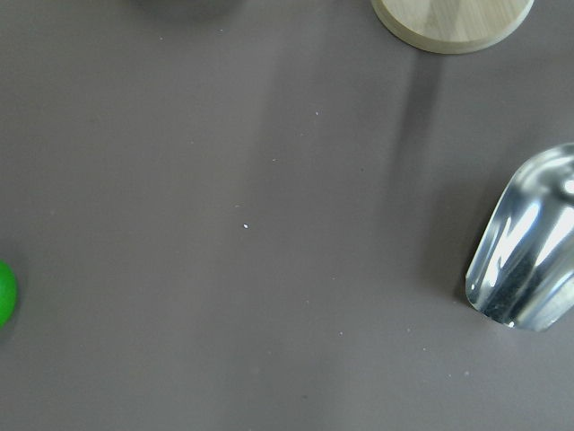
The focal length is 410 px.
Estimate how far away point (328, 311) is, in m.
0.344
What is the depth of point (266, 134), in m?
0.373
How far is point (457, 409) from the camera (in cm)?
32.3
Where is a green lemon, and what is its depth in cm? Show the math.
Pixel: (6, 276)
Endpoints: (8, 267), (8, 318)
Apparent size = 318 - 267 = 51 px
True size ≈ 4.3 cm
Depth = focal length · true size / apparent size = 410 · 4.3 / 51 = 34.6 cm
